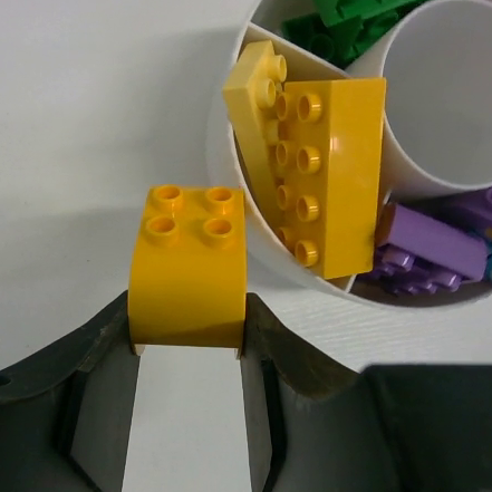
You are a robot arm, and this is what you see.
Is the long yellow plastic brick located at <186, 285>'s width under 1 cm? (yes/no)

No

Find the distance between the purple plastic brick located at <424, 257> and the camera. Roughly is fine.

14 cm

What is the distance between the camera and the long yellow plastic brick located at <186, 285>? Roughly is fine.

12 cm

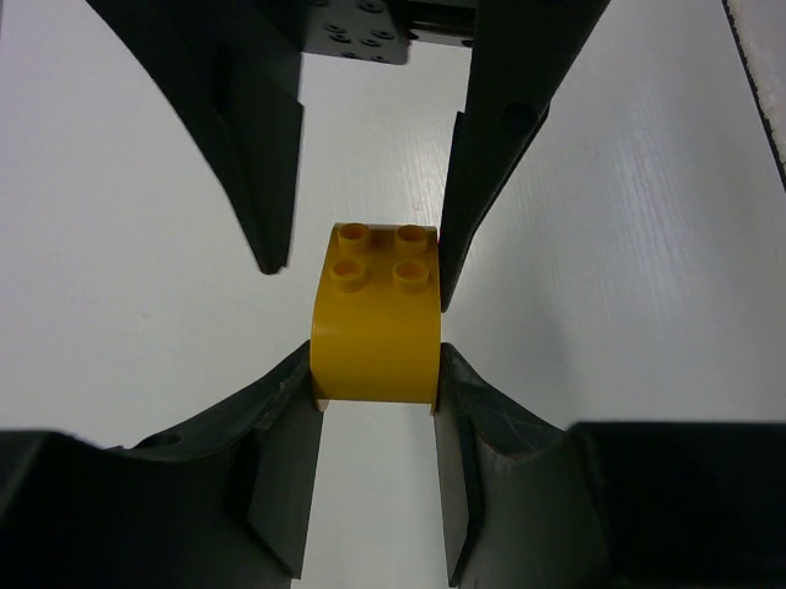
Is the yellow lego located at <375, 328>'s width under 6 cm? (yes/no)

Yes

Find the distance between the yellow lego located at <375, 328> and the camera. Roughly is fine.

12 cm

